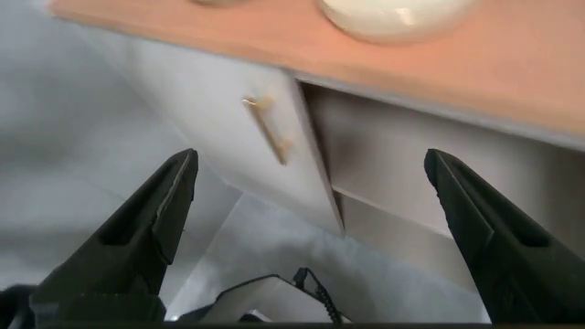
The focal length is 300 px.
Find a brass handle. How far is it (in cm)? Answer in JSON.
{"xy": [259, 106], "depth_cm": 39.6}
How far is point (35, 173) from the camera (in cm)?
54.1
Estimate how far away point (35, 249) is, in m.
0.595
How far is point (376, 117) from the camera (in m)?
0.626
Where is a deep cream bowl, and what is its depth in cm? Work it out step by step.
Position in the image: (411, 24)
Endpoints: (331, 21), (461, 21)
Apparent size = 461 - 331 = 130 px
Actual size: about 9.9 cm
Distance from the camera = focal length * actual size / apparent size = 300 * 9.9 / 130 = 22.8 cm
